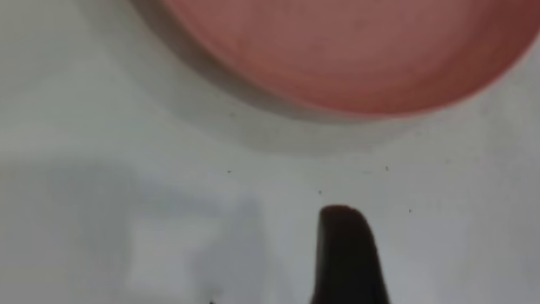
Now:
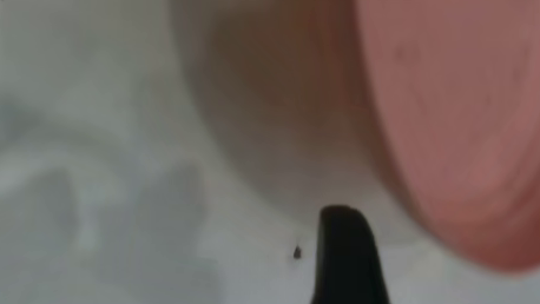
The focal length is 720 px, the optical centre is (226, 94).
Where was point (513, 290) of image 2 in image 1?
[481, 292]
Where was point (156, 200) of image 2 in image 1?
[33, 296]
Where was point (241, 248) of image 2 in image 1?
out of view
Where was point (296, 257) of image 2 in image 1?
out of view
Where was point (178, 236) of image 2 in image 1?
out of view
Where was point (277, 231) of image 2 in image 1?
[182, 294]
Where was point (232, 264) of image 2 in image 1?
out of view
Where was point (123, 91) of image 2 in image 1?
out of view
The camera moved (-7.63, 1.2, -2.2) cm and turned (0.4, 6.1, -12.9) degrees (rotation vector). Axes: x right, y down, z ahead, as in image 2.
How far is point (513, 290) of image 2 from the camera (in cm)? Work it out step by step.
Same point in image 1: (481, 292)
Lens distortion: small
With the camera's turn undone = (481, 292) rotated by (-0.4, -6.1, 12.9) degrees = (349, 334)
Disparity in x = 349 - 513 = -164 px
Pixels from centre = 349 - 226 = 123 px
Depth = (focal length * move right - pixels from centre * move ahead) / disparity = (720 * (-7.63) - 123 * (-2.2)) / (-164) = (-5493.6 - (-270.6)) / (-164) = -5223 / (-164) = 31.8 cm
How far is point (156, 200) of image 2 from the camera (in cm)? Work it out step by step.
Same point in image 1: (33, 296)
Lens distortion: small
With the camera's turn undone = (33, 296) rotated by (-0.4, -6.1, 12.9) degrees = (-95, 250)
Disparity in x = -95 - 156 = -251 px
Pixels from centre = -95 - 226 = -321 px
Depth = (focal length * move right - pixels from centre * move ahead) / disparity = (720 * (-7.63) - (-321) * (-2.2)) / (-251) = (-5493.6 - 706.2) / (-251) = -6199.8 / (-251) = 24.7 cm
